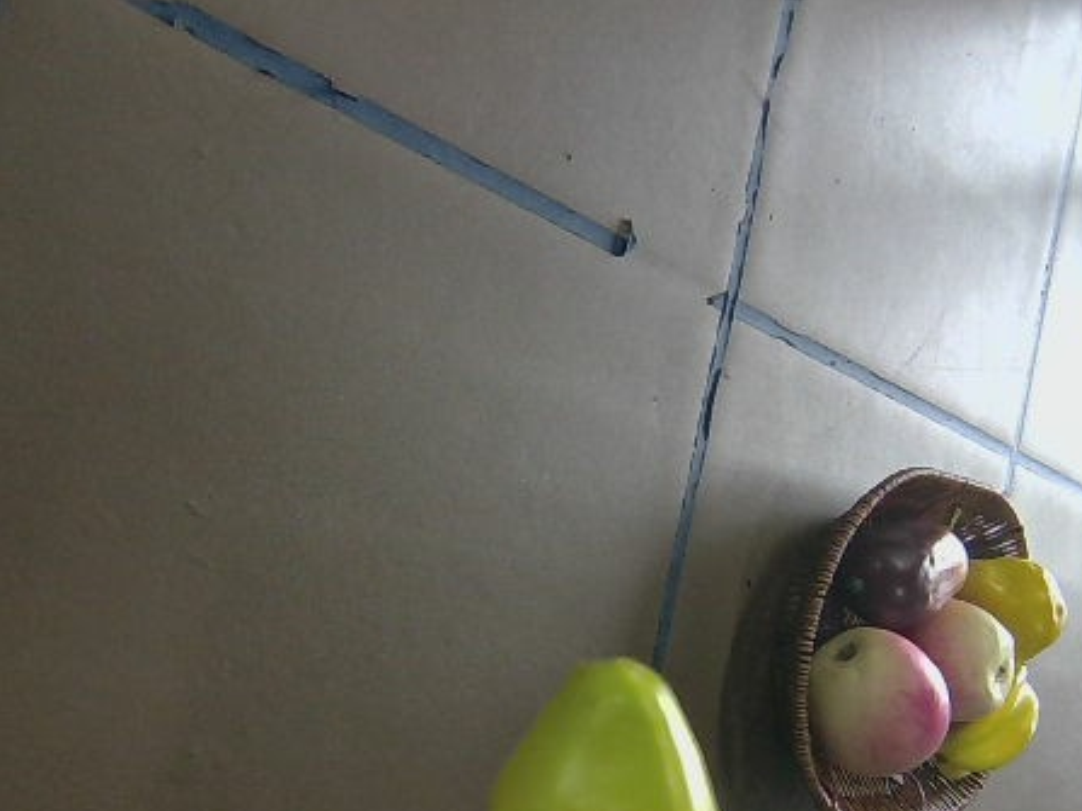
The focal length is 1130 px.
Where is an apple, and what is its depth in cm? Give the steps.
Pixel: (877, 698)
Edge pixels: (878, 628), (878, 773)
Span in pixels = 773 - 628 = 145 px
Real span ≈ 8.2 cm
Depth = focal length · real span / span in pixels = 1130 · 8.2 / 145 = 63.9 cm
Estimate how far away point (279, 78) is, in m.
0.411
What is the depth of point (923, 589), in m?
0.667
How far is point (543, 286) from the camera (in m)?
0.514
